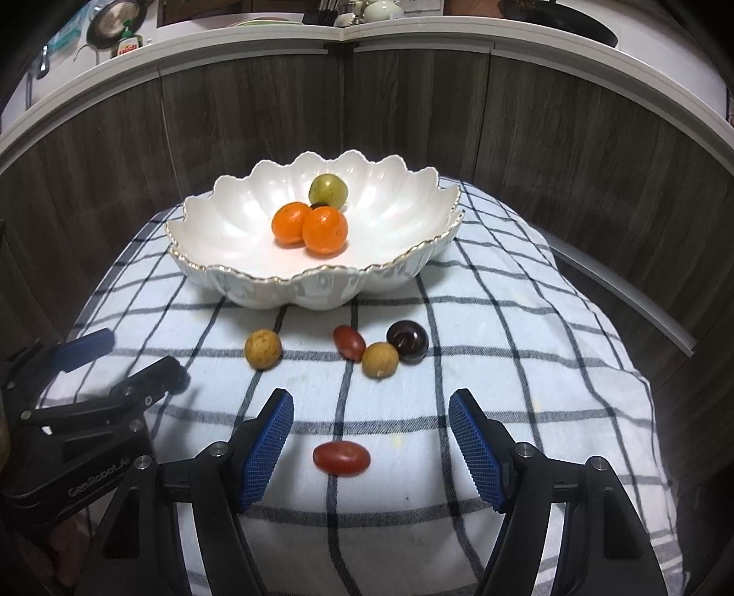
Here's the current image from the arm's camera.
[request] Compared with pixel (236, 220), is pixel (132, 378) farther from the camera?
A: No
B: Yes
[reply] A
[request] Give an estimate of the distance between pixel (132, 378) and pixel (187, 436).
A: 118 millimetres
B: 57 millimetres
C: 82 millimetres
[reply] B
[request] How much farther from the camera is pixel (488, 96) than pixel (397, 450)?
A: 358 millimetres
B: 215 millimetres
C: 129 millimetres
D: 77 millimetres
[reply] B
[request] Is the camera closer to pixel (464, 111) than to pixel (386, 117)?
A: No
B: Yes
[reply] B
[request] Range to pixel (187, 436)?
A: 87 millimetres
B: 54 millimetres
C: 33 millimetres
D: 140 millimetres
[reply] D
